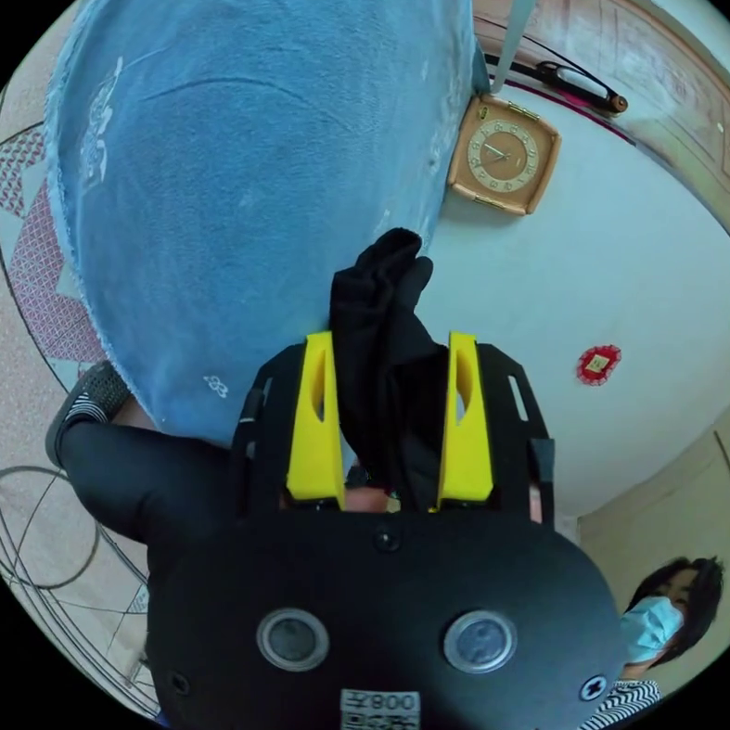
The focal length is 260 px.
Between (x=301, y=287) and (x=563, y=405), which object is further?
(x=563, y=405)

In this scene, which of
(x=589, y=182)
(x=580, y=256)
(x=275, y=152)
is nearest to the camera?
(x=275, y=152)

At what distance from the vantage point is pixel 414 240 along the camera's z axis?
0.447 m

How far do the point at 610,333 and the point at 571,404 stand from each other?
0.728 meters

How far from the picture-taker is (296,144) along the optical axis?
14.4 cm

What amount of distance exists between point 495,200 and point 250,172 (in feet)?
4.644

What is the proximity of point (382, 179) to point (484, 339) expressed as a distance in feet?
5.322

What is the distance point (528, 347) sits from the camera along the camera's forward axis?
1.632 metres

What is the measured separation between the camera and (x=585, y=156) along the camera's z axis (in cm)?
75.5

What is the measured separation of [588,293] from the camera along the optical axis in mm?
1222

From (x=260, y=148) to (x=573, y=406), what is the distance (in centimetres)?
250.9

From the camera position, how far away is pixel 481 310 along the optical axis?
1.607 m

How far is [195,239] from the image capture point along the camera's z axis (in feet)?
0.528

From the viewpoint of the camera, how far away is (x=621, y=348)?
130.9 centimetres

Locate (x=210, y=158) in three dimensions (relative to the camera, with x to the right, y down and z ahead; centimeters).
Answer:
(-10.4, -12.9, 11.8)

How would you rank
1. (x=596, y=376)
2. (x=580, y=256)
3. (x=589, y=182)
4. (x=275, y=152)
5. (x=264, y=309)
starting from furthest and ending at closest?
(x=596, y=376), (x=580, y=256), (x=589, y=182), (x=264, y=309), (x=275, y=152)

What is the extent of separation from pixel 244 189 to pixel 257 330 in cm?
13.1

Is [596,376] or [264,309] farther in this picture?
[596,376]

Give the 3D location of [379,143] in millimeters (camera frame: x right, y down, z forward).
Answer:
(13, -272, 252)

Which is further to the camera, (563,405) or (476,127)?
(563,405)

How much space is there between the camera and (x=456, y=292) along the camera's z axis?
1598mm

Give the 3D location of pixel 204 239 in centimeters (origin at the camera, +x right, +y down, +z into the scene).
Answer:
(-12.3, -9.0, 16.2)

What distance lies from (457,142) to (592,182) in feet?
2.565
